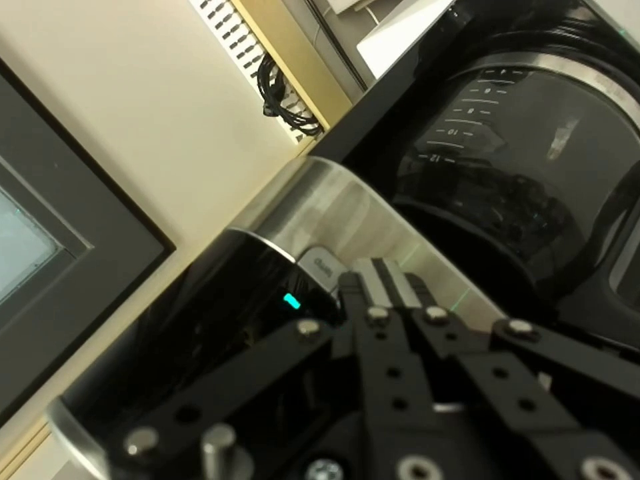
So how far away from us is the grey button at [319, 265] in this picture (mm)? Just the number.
174
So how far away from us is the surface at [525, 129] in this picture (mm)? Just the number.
257
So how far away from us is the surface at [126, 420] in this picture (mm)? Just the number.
145
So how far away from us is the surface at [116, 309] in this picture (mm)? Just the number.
475
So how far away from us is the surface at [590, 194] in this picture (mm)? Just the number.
250
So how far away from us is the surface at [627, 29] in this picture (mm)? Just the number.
258
